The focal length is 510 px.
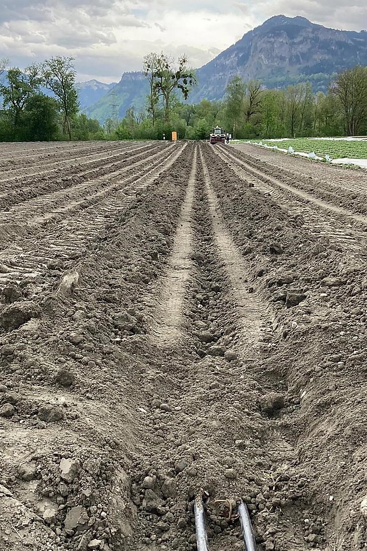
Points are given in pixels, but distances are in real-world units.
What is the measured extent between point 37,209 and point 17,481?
9703mm

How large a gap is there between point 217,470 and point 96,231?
715cm

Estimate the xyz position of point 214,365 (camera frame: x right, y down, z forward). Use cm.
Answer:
(33, 96, 533)

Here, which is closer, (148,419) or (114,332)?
(148,419)

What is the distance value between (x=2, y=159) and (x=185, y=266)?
67.3 feet

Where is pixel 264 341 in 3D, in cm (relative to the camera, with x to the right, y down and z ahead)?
(92, 75, 570)

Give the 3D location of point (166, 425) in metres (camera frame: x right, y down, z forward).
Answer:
(-0.15, 1.29, 4.31)

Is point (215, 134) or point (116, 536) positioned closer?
point (116, 536)

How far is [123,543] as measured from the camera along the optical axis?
3099mm

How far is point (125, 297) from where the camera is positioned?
22.3 feet

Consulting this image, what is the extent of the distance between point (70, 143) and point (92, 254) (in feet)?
164

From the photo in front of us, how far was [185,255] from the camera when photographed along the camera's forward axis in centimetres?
962

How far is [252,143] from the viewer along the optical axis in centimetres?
6169

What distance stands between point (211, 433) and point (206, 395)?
0.61 metres

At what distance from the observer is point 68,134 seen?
220ft

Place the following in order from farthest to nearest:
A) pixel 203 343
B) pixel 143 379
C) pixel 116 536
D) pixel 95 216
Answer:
pixel 95 216 > pixel 203 343 > pixel 143 379 > pixel 116 536

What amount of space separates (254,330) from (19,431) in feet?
10.2

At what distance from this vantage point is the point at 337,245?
8034mm

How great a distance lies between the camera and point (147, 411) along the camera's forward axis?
4.49 metres

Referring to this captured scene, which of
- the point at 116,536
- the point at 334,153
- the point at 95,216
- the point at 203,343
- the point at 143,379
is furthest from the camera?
the point at 334,153

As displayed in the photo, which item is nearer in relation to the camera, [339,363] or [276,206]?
[339,363]

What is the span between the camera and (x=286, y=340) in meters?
5.51

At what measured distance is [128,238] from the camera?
9734mm
